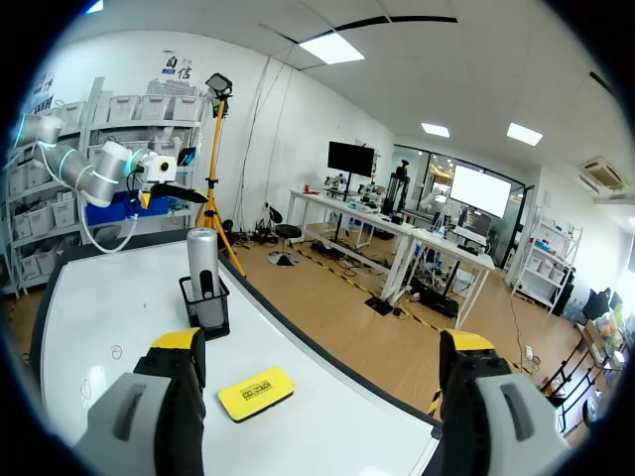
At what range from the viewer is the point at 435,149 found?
15.458ft

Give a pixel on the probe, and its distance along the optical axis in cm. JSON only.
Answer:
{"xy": [203, 264], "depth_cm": 26.8}

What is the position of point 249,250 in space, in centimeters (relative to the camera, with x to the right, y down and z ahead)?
(-88.7, 9.2, 243.2)

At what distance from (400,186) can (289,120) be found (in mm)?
2712

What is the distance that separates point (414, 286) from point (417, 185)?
3.98 m

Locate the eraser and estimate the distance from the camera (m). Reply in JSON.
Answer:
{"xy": [255, 393], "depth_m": 0.222}

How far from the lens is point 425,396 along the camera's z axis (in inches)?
36.66

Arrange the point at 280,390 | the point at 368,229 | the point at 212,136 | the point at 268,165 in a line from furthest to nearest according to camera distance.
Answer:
the point at 368,229 > the point at 268,165 > the point at 212,136 > the point at 280,390

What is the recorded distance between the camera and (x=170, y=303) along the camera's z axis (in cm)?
35.6

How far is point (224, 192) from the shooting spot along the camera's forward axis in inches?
94.42

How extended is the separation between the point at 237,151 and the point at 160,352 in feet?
8.99

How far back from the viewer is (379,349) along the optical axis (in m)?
1.32

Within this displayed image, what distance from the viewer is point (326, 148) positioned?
11.508 feet

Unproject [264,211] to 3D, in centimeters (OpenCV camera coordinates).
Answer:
(-86.3, -46.2, 299.8)

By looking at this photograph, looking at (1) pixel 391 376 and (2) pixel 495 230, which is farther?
(2) pixel 495 230

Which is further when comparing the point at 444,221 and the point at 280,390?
the point at 444,221

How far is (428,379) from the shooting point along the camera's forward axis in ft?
3.50

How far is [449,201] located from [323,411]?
2822 mm

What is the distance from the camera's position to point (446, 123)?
10.000ft
